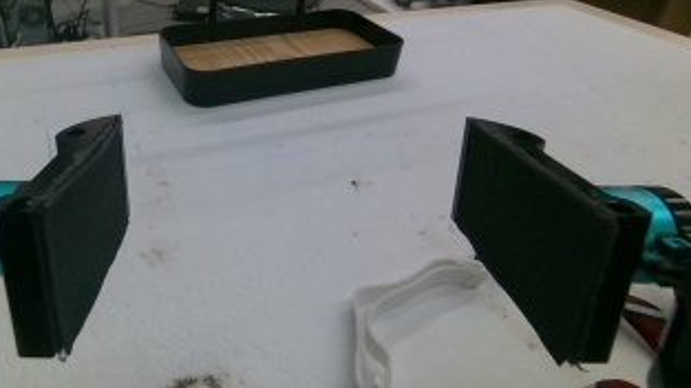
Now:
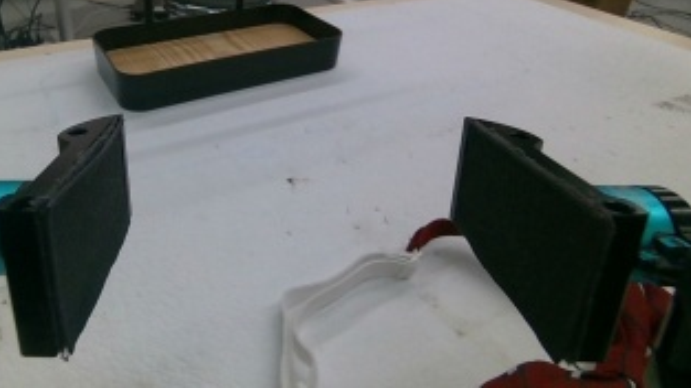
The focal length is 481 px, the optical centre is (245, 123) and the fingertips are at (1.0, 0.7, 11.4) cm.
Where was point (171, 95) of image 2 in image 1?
[233, 94]
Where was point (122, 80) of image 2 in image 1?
[189, 76]
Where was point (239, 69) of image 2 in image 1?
[299, 72]
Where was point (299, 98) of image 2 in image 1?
[359, 103]
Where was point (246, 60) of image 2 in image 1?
[306, 63]
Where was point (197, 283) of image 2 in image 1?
[268, 275]
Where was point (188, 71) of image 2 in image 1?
[250, 71]
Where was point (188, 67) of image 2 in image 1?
[251, 67]
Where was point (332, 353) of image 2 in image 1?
[404, 354]
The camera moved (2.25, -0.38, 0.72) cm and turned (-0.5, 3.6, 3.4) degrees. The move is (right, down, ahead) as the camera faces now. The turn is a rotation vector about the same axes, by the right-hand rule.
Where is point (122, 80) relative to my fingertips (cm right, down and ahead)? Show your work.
In image 1: (189, 76)
Lens distortion: small
Corrected for the turn = (189, 76) rotated by (0.5, -3.6, -3.4) degrees = (155, 76)
Parallax in x = 155 − 122 = 33 px
Pixels from centre = 155 − 245 = -90 px
Depth = (focal length × move right − pixels from centre × move ahead) ÷ parallax = (481 × 2.25 − (-90) × 0.72) ÷ 33 = (1082.25 − (-64.8)) ÷ 33 = 1147.05 ÷ 33 = 34.8 cm
Right of the camera = (x − centre x) × depth ÷ focal length = (122 − 245) × 34.8 ÷ 481 = -8.9 cm
Down from the camera = (y − centre y) × depth ÷ focal length = (80 − 123) × 34.8 ÷ 481 = -3.1 cm
Offset = (right, down, depth) − fingertips = (-8.9, -3.1, 34.8) − (1.0, 0.7, 11.4) = (-9.9, -3.8, 23.4) cm
Would closing now pinch that exact spot? no
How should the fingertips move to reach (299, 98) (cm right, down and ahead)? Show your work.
In image 1: (359, 103)
Lens distortion: small
Corrected for the turn = (359, 103) rotated by (0.5, -3.6, -3.4) degrees = (326, 93)
Parallax in x = 326 − 299 = 27 px
Pixels from centre = 326 − 245 = 81 px
Depth = (focal length × move right − pixels from centre × move ahead) ÷ parallax = (481 × 2.25 − 81 × 0.72) ÷ 27 = (1082.25 − 58.32) ÷ 27 = 1023.93 ÷ 27 = 37.9 cm
Right of the camera = (x − centre x) × depth ÷ focal length = (299 − 245) × 37.9 ÷ 481 = 4.3 cm
Down from the camera = (y − centre y) × depth ÷ focal length = (98 − 123) × 37.9 ÷ 481 = -2.0 cm
Offset = (right, down, depth) − fingertips = (4.3, -2.0, 37.9) − (1.0, 0.7, 11.4) = (3.3, -2.7, 26.5) cm
Would closing now pinch that exact spot? no
